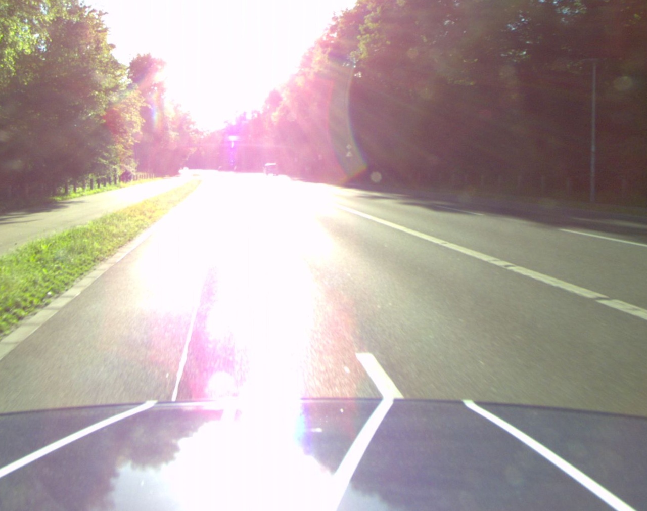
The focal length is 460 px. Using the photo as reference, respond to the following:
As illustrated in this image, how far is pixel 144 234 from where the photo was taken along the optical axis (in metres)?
11.2

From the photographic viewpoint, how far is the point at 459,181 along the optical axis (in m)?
34.5

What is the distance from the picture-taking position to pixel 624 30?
2117 centimetres

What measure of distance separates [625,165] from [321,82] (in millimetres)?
28206

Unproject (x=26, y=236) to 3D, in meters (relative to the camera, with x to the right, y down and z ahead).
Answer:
(-7.29, -0.37, 10.22)

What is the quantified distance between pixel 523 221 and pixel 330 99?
31.3 m

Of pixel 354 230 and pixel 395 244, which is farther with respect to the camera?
pixel 354 230

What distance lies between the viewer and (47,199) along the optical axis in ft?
61.8

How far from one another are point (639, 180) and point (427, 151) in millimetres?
18844

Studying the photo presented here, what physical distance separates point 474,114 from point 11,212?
85.3ft

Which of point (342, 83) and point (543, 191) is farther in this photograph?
point (342, 83)

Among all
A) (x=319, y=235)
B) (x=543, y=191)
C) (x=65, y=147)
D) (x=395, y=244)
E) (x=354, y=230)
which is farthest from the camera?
(x=65, y=147)

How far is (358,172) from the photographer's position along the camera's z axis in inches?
2276

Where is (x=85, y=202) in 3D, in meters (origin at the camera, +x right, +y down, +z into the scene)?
(-11.13, -2.33, 19.75)

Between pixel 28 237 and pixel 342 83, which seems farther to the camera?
pixel 342 83

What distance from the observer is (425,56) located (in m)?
26.1

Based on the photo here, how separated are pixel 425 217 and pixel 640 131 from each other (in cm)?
1236

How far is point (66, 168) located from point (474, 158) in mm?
26452

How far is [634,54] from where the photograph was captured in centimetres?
1891

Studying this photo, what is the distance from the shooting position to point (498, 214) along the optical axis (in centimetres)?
1555

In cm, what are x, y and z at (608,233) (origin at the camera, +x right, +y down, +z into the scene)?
(612, -65, 1175)

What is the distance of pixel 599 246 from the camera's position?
32.7 feet

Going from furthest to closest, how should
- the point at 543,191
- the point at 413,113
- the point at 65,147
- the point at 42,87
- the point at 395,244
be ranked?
the point at 413,113 → the point at 65,147 → the point at 543,191 → the point at 42,87 → the point at 395,244
